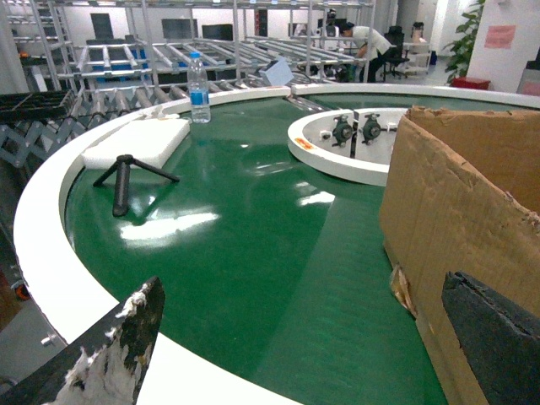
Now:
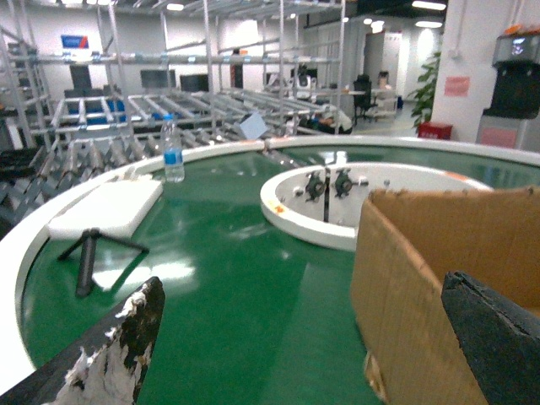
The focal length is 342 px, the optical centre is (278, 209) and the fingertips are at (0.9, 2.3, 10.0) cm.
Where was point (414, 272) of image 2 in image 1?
[454, 170]
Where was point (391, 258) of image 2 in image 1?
[429, 166]
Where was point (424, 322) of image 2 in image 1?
[461, 217]
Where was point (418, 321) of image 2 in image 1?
[455, 217]
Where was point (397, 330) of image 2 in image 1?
[430, 234]
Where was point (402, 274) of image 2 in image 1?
[440, 177]
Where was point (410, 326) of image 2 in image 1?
[445, 226]
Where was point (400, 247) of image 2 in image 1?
[439, 151]
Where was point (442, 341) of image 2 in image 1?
[481, 227]
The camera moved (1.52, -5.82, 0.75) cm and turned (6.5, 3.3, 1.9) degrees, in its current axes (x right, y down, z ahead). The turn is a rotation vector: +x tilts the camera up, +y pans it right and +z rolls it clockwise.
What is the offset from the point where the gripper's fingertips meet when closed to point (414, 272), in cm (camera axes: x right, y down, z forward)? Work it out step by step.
Match in image 1: (454, 170)
Lens distortion: small
Corrected for the turn = (454, 170) rotated by (-6.5, -3.3, -1.9) degrees = (428, 204)
Parallax in y = 204 − 272 = -68 px
Pixels from centre = 204 − 209 = -5 px
Depth = (focal length × move down − pixels from centre × move ahead) / parallax = (342 × (-5.82) − (-5) × 0.75) / (-68) = (-1990.44 − (-3.75)) / (-68) = -1986.69 / (-68) = 29.2 cm
Right of the camera = (x − centre x) × depth / focal length = (414 − 278) × 29.2 / 342 = 11.6 cm
Down from the camera = (y − centre y) × depth / focal length = (272 − 209) × 29.2 / 342 = 5.4 cm
Offset = (right, down, depth) − fingertips = (11.6, 5.4, 29.2) − (0.9, 2.3, 10.0) = (10.7, 3.1, 19.2) cm
Between the fingers? no
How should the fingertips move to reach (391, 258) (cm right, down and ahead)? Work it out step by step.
Match in image 1: (429, 166)
Lens distortion: small
Corrected for the turn = (429, 166) rotated by (-6.5, -3.3, -1.9) degrees = (404, 201)
Parallax in y = 201 − 258 = -57 px
Pixels from centre = 201 − 209 = -8 px
Depth = (focal length × move down − pixels from centre × move ahead) / parallax = (342 × (-5.82) − (-8) × 0.75) / (-57) = (-1990.44 − (-6)) / (-57) = -1984.44 / (-57) = 34.8 cm
Right of the camera = (x − centre x) × depth / focal length = (391 − 278) × 34.8 / 342 = 11.5 cm
Down from the camera = (y − centre y) × depth / focal length = (258 − 209) × 34.8 / 342 = 5.0 cm
Offset = (right, down, depth) − fingertips = (11.5, 5.0, 34.8) − (0.9, 2.3, 10.0) = (10.6, 2.7, 24.8) cm
Between the fingers? no
